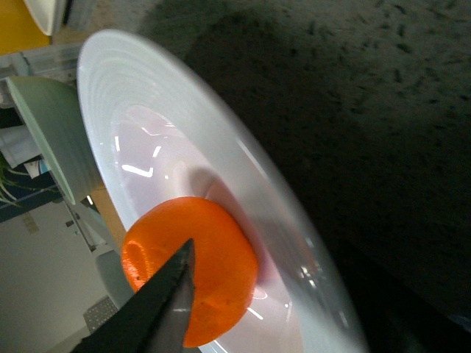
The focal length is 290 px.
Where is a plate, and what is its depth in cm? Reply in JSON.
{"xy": [46, 102], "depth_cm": 24.7}
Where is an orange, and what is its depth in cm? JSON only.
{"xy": [226, 265], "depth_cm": 12.6}
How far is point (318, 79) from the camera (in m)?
0.08
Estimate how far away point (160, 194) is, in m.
0.19
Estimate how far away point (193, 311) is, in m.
0.12
